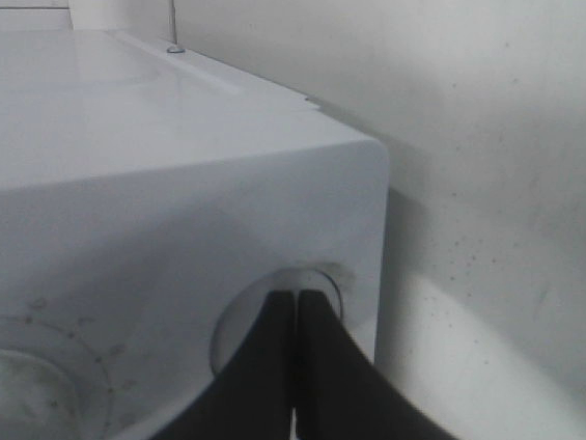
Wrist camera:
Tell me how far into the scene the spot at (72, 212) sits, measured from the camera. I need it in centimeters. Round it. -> 9 centimeters
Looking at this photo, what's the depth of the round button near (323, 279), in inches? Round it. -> 5 inches
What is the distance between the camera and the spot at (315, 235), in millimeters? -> 117 millimeters
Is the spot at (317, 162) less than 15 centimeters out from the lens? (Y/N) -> Y
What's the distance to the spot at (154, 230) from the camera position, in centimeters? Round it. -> 10 centimeters
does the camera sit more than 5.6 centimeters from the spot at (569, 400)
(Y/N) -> Y
